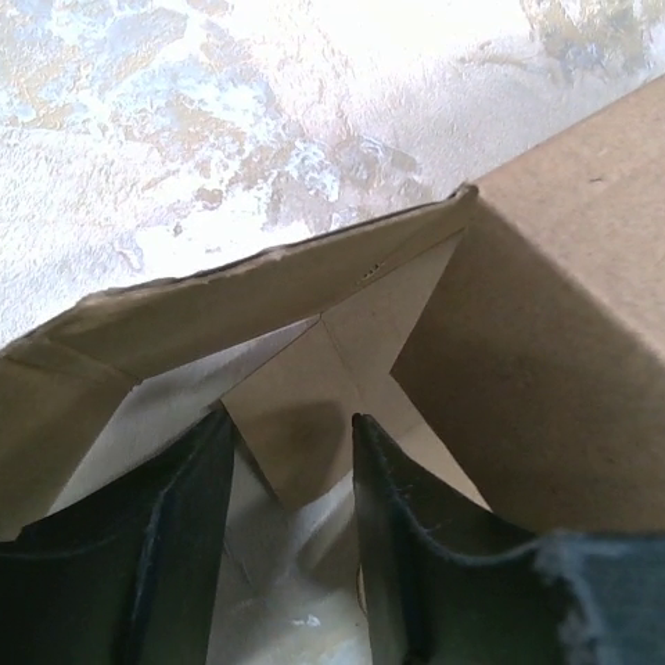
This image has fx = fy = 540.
To line the gripper up with the paper box at x=557, y=319, it needs to move 37mm to the right.
